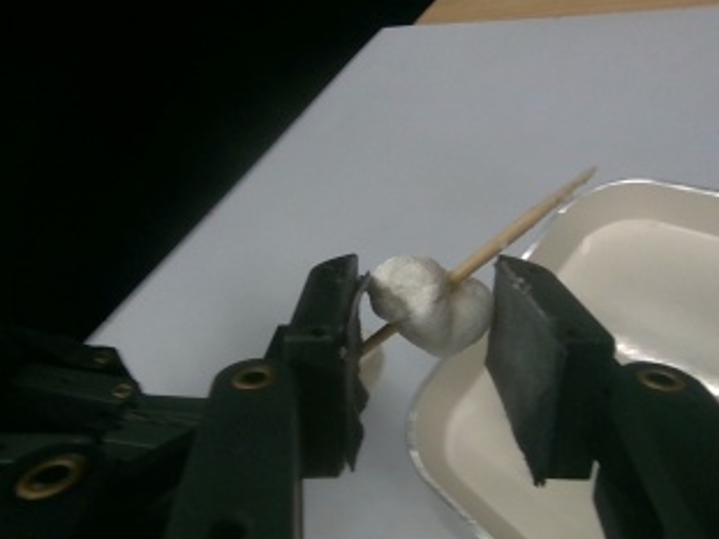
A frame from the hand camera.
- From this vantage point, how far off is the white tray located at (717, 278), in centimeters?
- 18.5 cm
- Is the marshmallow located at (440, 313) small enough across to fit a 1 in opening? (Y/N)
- Y
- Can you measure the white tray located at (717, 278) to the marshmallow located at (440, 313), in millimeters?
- 146 mm
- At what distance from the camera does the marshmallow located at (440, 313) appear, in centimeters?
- 9.5 cm
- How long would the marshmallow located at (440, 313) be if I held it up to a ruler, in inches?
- 1.0 in
